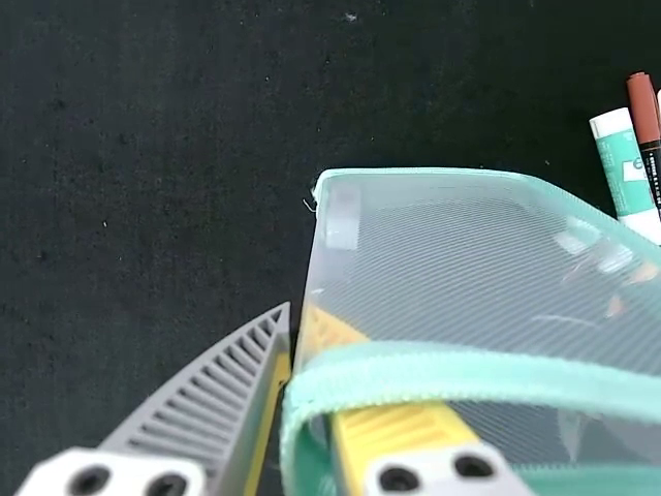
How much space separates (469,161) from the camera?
0.916 ft

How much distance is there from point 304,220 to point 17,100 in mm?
182

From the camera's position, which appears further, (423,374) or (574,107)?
(574,107)

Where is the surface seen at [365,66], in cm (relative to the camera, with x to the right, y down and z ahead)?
(2.7, -10.3, 27.7)

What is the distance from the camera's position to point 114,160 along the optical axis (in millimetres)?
276

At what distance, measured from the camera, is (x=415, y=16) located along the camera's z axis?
278 mm

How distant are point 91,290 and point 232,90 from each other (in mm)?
144

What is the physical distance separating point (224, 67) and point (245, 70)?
12 mm

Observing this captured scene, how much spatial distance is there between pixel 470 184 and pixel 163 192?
0.176 meters

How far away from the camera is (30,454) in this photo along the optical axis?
0.275m

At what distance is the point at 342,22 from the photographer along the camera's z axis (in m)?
0.277

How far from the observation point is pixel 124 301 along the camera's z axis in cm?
27.7

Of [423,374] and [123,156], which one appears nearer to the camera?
[423,374]

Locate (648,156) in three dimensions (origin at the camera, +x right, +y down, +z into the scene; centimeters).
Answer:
(19.4, -5.0, 27.8)

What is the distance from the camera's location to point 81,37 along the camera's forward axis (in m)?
0.276

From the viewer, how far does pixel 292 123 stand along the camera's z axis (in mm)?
277
